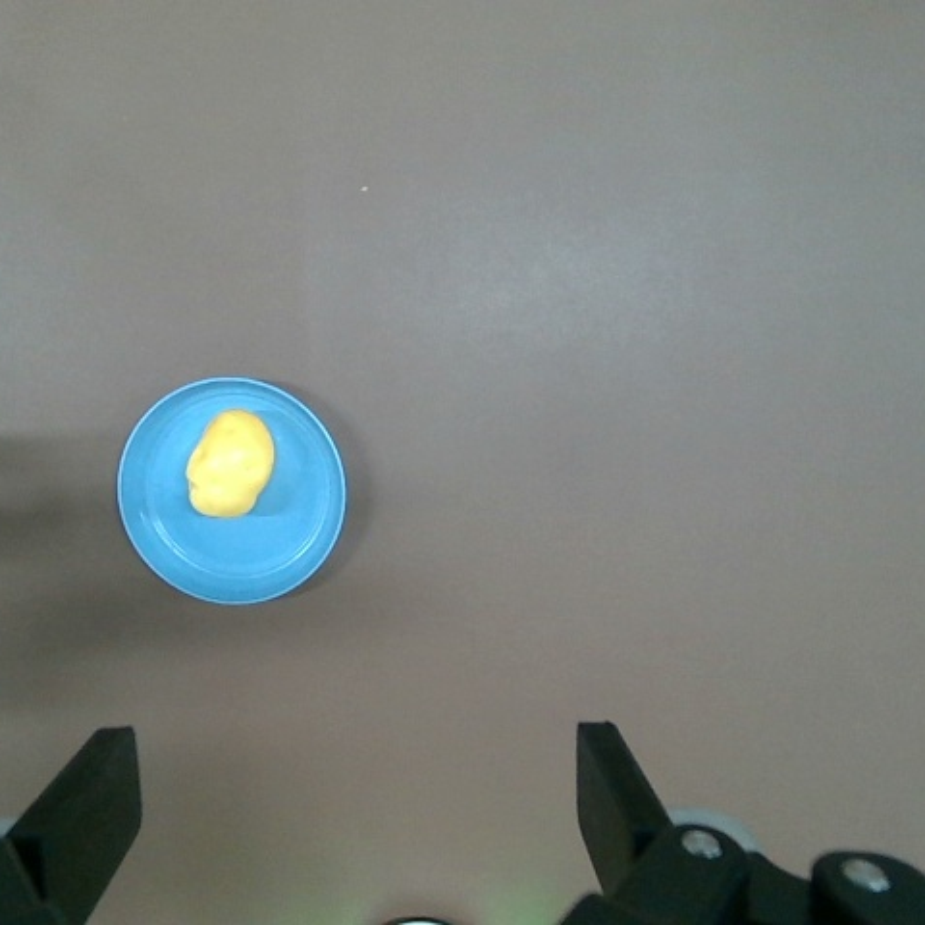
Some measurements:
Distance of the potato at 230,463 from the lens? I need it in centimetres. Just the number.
60.0
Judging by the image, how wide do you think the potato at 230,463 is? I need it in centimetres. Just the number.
6.2
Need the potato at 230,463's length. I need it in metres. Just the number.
0.091
